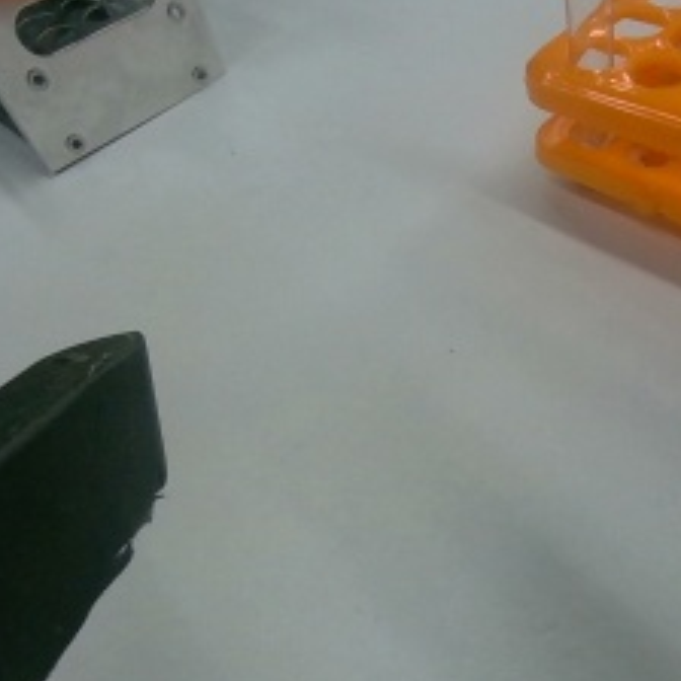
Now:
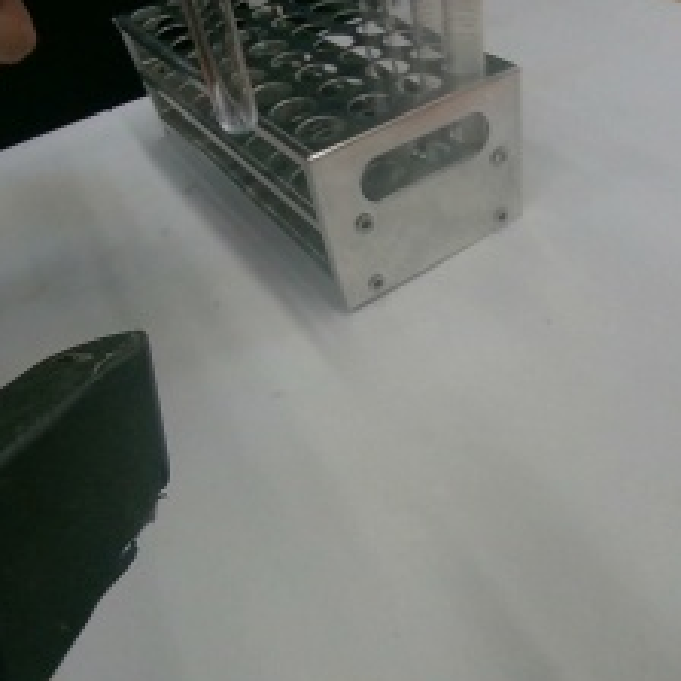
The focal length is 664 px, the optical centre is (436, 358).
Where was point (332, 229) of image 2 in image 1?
[0, 84]
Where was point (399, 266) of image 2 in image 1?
[97, 125]
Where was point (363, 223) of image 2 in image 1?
[35, 78]
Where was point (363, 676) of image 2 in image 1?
hidden
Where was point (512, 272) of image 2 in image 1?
[209, 120]
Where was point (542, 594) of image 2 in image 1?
[192, 351]
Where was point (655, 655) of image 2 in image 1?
[276, 374]
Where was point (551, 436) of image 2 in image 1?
[221, 237]
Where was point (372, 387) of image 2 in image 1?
[68, 230]
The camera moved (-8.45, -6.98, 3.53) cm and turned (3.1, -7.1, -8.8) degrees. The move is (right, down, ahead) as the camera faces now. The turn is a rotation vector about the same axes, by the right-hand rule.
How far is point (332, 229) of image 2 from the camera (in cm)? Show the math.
In image 1: (0, 84)
Lens distortion: small
Without the rotation = (0, 84) rotated by (-3.1, 7.1, 8.8) degrees = (156, 89)
Disparity in x = 156 − 332 = -176 px
Pixels from centre = 156 − 436 = -280 px
Depth = (focal length × move right − pixels from centre × move ahead) / disparity = (664 × (-8.45) − (-280) × 3.53) / (-176) = (-5610.8 − (-988.4)) / (-176) = -4622.4 / (-176) = 26.3 cm
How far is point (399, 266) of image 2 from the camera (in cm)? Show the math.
In image 1: (97, 125)
Lens distortion: small
Without the rotation = (97, 125) rotated by (-3.1, 7.1, 8.8) degrees = (233, 135)
Disparity in x = 233 − 399 = -166 px
Pixels from centre = 233 − 436 = -203 px
Depth = (focal length × move right − pixels from centre × move ahead) / disparity = (664 × (-8.45) − (-203) × 3.53) / (-166) = (-5610.8 − (-716.59)) / (-166) = -4894.21 / (-166) = 29.5 cm
